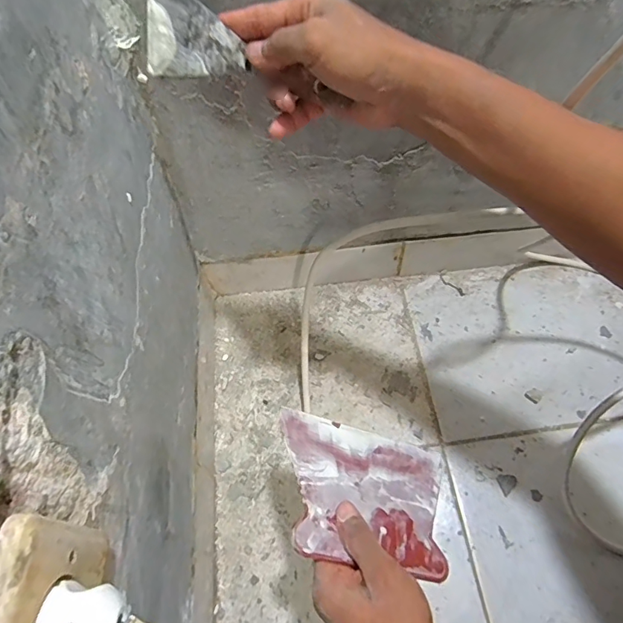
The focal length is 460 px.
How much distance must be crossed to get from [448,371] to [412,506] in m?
0.251

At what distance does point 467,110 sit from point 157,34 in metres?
0.248

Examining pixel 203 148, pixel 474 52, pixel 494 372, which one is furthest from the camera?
pixel 494 372

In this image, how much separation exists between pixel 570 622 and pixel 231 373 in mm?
475

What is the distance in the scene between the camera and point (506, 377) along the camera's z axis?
61.7 centimetres

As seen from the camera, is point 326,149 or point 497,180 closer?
point 497,180

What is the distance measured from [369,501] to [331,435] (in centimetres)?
6.5

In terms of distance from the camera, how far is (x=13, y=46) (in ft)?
0.747

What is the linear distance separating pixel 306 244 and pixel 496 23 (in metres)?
0.337

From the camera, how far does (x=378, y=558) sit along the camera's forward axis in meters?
0.342

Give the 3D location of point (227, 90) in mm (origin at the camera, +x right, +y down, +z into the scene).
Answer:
(-77, -206, 418)

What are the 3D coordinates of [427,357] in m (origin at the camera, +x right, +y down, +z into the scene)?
(0.164, 0.063, 0.641)

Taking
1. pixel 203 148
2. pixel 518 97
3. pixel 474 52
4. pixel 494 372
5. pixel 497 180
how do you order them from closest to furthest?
pixel 518 97, pixel 497 180, pixel 474 52, pixel 203 148, pixel 494 372

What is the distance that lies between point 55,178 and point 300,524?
0.291m

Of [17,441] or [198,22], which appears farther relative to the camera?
[198,22]

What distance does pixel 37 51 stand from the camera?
25.0 centimetres

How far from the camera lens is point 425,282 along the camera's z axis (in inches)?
27.67

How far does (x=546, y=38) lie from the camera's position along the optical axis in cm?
39.1

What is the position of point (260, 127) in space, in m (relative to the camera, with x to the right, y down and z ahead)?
(-0.051, -0.187, 0.457)

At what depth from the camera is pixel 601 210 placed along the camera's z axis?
26.1 cm

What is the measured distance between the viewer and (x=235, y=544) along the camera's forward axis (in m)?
0.547

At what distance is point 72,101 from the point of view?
0.286 meters
